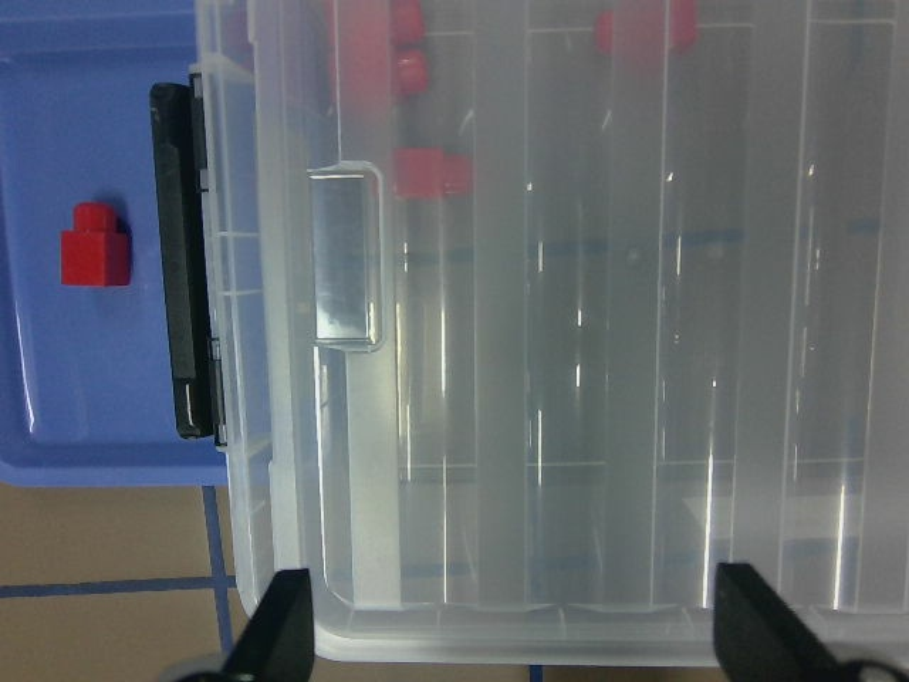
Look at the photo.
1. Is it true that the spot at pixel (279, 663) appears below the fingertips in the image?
Yes.
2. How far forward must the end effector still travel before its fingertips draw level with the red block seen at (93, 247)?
In the pointing direction, the distance still to close between the jaws and the red block seen at (93, 247) is 299 mm.
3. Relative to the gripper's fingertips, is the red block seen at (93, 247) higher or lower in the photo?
The red block seen at (93, 247) is higher in the photo.
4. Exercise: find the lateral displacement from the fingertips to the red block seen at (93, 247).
Measured sideways from the fingers, the position of the red block seen at (93, 247) is 264 mm to the left.
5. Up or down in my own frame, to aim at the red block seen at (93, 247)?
To point right at the red block seen at (93, 247), the image-frame shift for the gripper is up.
